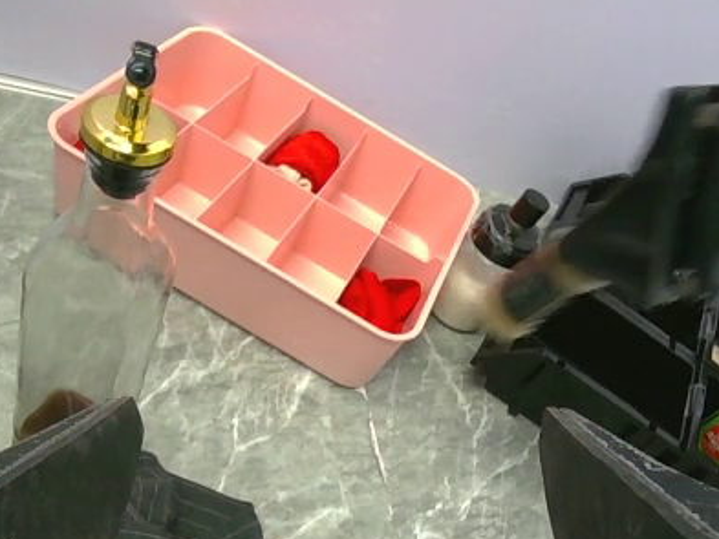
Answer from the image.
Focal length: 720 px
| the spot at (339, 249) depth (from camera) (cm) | 62.1 |
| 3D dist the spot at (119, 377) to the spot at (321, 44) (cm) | 43.4 |
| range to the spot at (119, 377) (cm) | 36.6 |
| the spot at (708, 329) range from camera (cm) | 67.5 |
